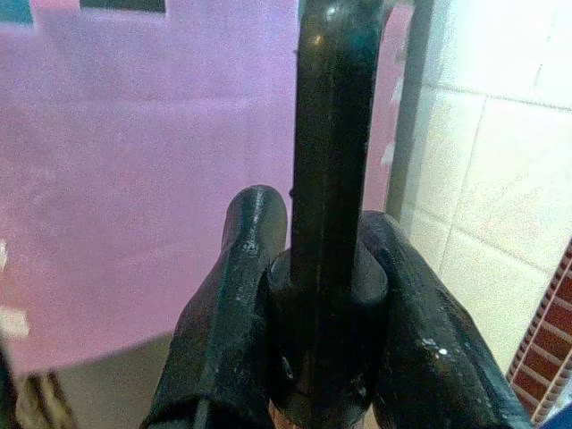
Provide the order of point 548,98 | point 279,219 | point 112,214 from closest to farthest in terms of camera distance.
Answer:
point 279,219 → point 112,214 → point 548,98

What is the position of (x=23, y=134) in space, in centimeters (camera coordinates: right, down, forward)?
(-22.8, -6.9, 31.4)

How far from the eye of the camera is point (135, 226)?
0.397 meters

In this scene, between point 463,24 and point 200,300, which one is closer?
point 200,300

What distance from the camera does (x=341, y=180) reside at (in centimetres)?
5.5

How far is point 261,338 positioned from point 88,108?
34.4 cm

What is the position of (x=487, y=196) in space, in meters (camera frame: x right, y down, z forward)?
(0.321, -0.029, 0.583)

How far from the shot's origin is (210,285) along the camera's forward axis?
0.212 ft

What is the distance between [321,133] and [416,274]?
0.032 metres

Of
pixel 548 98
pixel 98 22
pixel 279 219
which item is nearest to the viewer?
pixel 279 219

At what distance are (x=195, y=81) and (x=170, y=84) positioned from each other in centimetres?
2.5

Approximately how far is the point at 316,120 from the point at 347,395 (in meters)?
0.050

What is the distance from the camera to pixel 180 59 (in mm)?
354

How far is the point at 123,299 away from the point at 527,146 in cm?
57.3

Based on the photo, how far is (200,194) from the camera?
421 mm

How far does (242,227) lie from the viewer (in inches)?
3.22

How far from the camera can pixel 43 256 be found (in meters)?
0.361

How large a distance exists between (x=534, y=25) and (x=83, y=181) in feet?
1.886

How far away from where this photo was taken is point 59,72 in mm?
309

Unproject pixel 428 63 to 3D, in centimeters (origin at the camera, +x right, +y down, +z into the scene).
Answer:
(23.9, -25.6, 61.8)

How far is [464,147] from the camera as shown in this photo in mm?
599

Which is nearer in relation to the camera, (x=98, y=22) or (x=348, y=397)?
(x=348, y=397)

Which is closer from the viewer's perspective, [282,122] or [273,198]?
[273,198]
